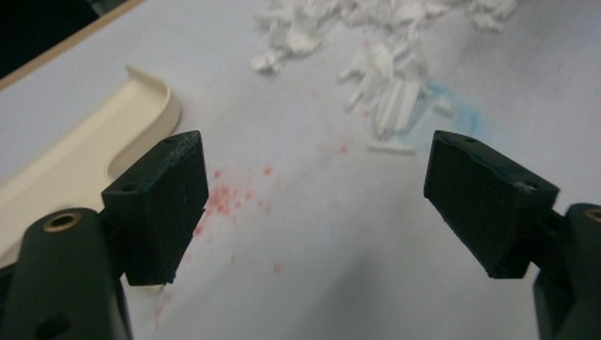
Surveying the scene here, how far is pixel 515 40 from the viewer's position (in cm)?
19.1

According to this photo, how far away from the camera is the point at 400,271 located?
13.0cm

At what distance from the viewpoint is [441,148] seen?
0.085 metres

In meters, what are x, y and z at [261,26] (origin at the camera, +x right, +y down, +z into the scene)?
(-0.034, -0.129, 0.276)

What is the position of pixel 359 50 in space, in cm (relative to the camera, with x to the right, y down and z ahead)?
(4.4, -8.7, 22.2)

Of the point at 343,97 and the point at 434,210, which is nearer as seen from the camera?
the point at 434,210

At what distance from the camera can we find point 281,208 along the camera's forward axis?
161 millimetres

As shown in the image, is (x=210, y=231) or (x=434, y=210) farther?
(x=210, y=231)

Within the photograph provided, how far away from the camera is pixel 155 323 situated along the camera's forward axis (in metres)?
0.142

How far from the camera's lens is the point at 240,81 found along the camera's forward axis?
235 mm

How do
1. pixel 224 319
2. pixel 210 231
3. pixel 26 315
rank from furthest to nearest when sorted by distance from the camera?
pixel 210 231
pixel 224 319
pixel 26 315

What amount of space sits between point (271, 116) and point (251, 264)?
3.87 inches

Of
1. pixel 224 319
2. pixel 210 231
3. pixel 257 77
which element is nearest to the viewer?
pixel 224 319

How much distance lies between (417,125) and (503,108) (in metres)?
0.046

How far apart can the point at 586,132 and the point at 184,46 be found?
30.1cm

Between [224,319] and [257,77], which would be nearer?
[224,319]

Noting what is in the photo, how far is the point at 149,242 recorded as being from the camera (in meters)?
0.072

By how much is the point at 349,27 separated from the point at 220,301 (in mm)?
213

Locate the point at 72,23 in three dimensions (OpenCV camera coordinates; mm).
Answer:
(-999, -646, 1343)

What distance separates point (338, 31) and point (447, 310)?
206mm

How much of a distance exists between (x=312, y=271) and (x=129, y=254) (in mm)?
85

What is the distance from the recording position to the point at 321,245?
145 millimetres

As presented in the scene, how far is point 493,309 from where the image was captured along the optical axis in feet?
0.376
